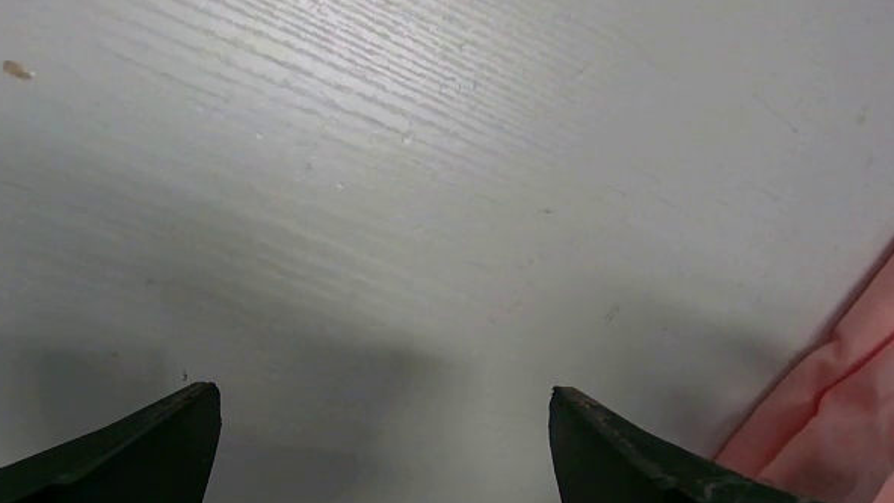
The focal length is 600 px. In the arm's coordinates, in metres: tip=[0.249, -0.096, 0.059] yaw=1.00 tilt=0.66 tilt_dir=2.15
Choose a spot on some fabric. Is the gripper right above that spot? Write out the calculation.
Fabric: pixel (817, 440)
Going straight down, the gripper lands at: (341, 340)
Gap right in the picture ≈ 0.190 m
Gap up in the picture ≈ -0.052 m
Picture right, in the arm's axes = (cos(yaw), sin(yaw)) = (cos(1.00), sin(1.00)) = (0.540, 0.841)
Picture up, in the arm's axes = (-sin(yaw), cos(yaw)) = (-0.841, 0.540)
Move = gap right * picture right + gap up * picture up = 0.190 * (0.540, 0.841) + (-0.052) * (-0.841, 0.540) = (0.146, 0.132) m
New position = tip + move = (0.249, -0.096) + (0.146, 0.132) = (0.395, 0.036) m
Length of the move = sqrt(0.146^2 + 0.132^2) = 0.197 m
Lined up (within 0.02 m)? 0.197 >= 0.02, so no
